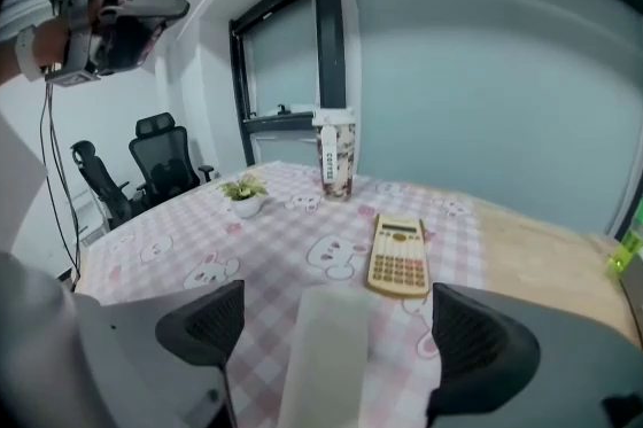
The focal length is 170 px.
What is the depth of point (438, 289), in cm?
7.3
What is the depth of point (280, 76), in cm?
98.4
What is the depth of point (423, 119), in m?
0.693
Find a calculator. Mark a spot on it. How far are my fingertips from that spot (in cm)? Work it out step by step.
Where the fingertips would meet: at (326, 280), depth: about 10.7 cm
Calculator: at (399, 255), depth: about 21.3 cm
Forward = object depth - fingertip depth = 21.3 - 10.7 = 10.6 cm
Right of the fingertips: about 8.7 cm
Down from the fingertips: about 2.1 cm
Distance = sqrt(forward^2 + right^2 + down^2) = sqrt(10.6^2 + 8.7^2 + 2.1^2) = 13.9 cm
